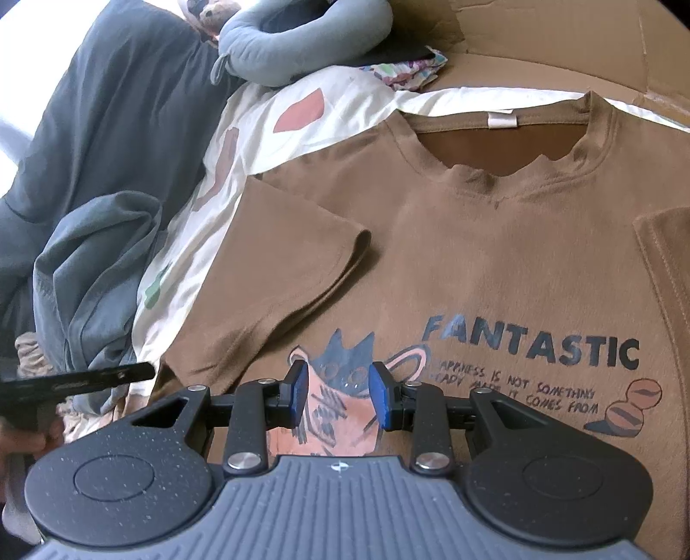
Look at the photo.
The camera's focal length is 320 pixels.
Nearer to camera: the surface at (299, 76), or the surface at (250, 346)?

surface at (250, 346)

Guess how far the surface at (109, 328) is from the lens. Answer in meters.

0.35

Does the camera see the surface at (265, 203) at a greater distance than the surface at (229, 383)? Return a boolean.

true

